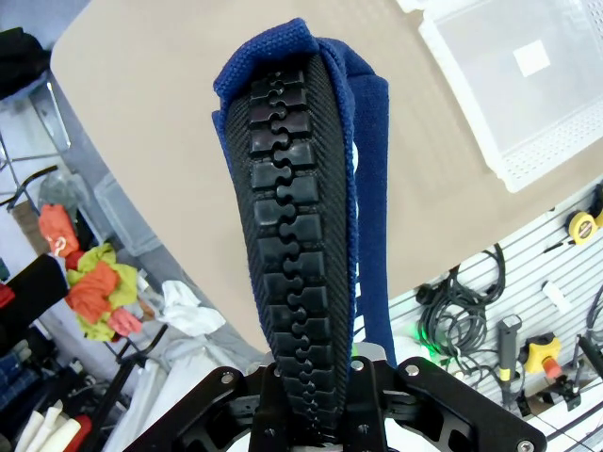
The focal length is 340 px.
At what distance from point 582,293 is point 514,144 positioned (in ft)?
1.66

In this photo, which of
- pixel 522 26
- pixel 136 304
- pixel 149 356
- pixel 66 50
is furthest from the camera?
pixel 149 356

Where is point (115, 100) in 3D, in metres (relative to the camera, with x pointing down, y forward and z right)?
(-0.176, 0.387, -0.251)

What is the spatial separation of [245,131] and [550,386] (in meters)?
1.01

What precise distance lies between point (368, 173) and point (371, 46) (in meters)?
0.28

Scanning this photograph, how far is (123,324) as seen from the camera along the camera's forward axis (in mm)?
1441

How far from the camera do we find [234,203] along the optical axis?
43.5 centimetres

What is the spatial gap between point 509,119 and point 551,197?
0.14 m

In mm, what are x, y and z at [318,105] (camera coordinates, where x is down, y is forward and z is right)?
(-27, 70, 3)

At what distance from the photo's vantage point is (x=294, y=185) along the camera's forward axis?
70 millimetres

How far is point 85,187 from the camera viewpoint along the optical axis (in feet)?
4.56

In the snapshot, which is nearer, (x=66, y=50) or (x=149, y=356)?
(x=66, y=50)

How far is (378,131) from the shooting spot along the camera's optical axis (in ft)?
0.45

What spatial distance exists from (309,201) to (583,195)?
2.350ft

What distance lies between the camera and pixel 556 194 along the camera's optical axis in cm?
39.4

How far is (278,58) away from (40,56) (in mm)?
1726

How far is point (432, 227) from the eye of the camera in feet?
1.40

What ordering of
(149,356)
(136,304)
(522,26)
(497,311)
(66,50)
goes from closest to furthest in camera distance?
(522,26) < (66,50) < (497,311) < (136,304) < (149,356)

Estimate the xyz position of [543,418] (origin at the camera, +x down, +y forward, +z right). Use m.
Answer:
(0.483, 0.631, 0.621)

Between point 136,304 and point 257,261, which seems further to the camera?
point 136,304

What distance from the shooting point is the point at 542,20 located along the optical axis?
0.979ft

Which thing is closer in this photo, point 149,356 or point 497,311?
point 497,311

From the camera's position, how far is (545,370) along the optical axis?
0.58 meters
